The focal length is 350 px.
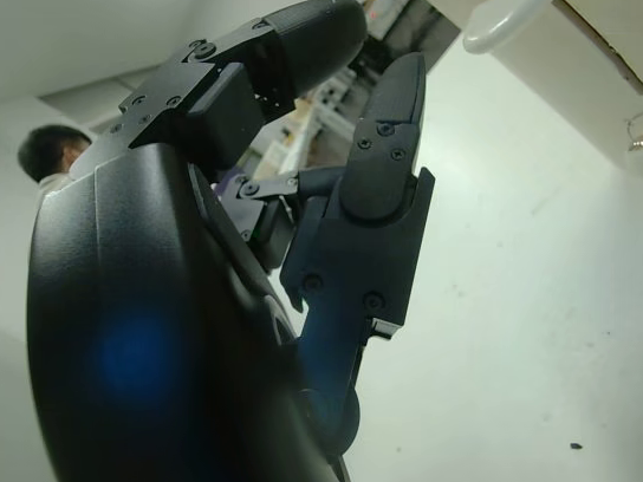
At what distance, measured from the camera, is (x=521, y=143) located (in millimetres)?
259

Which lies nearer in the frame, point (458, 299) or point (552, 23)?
point (552, 23)

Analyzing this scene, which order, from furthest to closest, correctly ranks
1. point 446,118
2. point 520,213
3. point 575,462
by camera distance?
point 446,118 → point 520,213 → point 575,462

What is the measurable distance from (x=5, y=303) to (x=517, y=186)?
7.769 ft

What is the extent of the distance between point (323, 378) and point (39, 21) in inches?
123.40

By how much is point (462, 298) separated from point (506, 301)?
0.03m

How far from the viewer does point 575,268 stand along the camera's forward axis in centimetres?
17.4

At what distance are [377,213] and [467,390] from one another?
0.16 m

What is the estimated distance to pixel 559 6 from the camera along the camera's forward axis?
9.7 centimetres

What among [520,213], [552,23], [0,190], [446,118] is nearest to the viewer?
[552,23]

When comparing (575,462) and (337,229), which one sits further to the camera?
(575,462)

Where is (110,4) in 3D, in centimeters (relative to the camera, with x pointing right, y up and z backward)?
(-156.3, 175.9, -246.9)

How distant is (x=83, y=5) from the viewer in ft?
7.54

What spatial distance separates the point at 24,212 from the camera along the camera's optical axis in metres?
2.04

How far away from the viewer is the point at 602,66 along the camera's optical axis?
4.19 inches

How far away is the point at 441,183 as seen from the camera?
0.33 metres

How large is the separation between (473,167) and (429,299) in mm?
122

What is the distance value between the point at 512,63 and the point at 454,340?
0.501 ft

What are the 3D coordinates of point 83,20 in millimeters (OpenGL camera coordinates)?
(-1718, 1593, -2389)

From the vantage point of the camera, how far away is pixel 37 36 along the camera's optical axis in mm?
2184

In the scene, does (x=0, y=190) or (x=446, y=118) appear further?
(x=0, y=190)

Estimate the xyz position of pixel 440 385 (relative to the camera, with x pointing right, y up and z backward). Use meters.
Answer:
(0.069, -0.084, -0.210)

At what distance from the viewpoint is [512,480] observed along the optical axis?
5.88 inches
